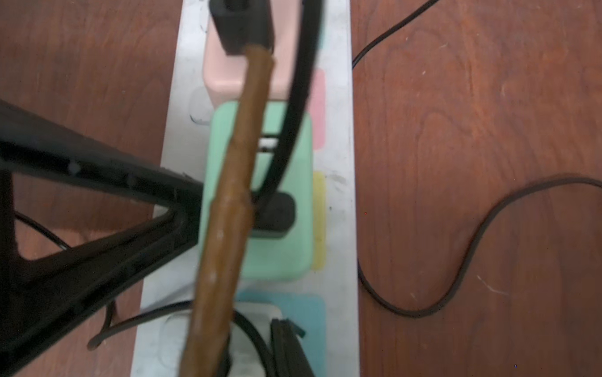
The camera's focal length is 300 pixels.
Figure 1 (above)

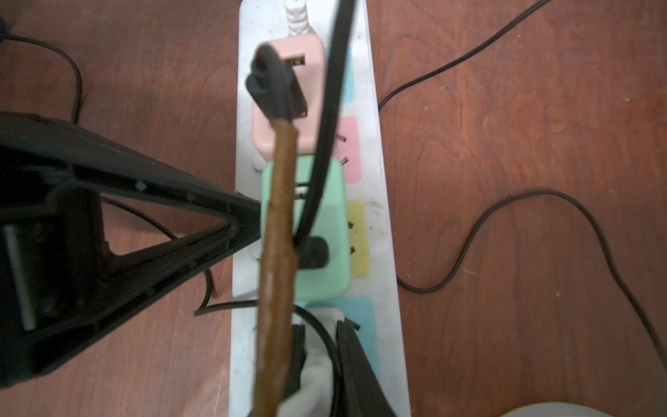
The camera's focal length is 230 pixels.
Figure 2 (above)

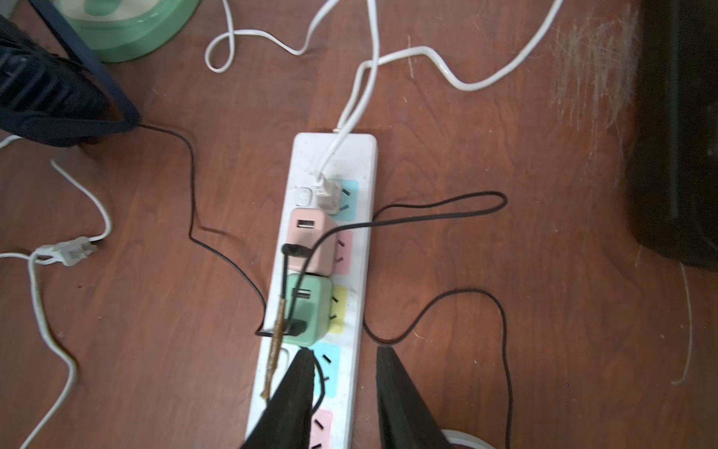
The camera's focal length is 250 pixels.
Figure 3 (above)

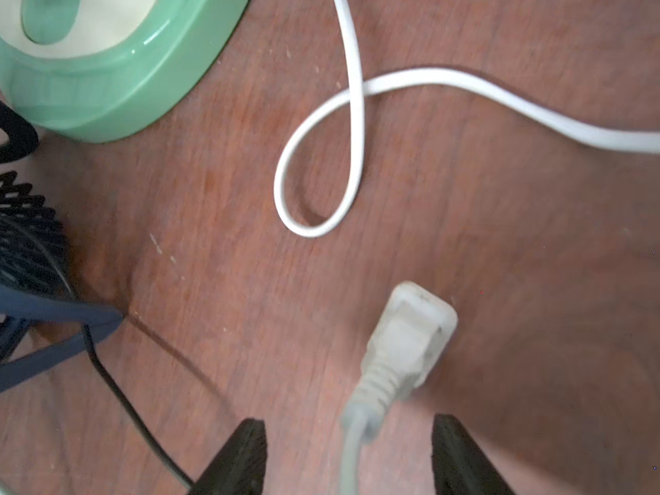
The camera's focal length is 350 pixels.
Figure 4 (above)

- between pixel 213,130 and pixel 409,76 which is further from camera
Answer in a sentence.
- I'd go with pixel 213,130.
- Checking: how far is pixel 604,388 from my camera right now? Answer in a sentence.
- That's 92 mm.
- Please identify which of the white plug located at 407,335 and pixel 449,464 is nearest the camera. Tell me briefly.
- Closer: pixel 449,464
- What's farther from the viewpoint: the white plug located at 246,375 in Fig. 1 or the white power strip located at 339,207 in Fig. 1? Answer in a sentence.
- The white power strip is further away.
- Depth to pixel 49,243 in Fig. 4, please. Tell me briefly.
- Approximately 197 mm.
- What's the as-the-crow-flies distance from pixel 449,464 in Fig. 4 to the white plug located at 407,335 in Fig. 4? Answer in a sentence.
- They're about 34 mm apart.
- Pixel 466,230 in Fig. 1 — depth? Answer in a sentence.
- That's 144 mm.
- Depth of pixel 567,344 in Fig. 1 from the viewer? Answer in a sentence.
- It's 137 mm away.
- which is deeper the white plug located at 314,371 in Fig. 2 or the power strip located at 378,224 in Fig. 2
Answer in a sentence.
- The power strip is deeper.
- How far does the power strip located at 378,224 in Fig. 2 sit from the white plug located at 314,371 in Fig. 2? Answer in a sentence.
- I get 76 mm.
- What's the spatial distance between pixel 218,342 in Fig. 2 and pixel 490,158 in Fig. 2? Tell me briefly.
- Just about 189 mm.
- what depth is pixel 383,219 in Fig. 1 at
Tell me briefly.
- Somewhere near 143 mm.
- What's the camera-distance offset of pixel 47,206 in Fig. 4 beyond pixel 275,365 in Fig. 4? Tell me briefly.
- Estimated 80 mm.
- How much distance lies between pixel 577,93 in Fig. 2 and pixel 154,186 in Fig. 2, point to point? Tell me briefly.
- approx 235 mm
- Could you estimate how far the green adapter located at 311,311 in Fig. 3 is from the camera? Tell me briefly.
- Estimated at 155 mm.
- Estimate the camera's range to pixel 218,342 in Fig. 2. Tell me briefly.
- Close to 132 mm.
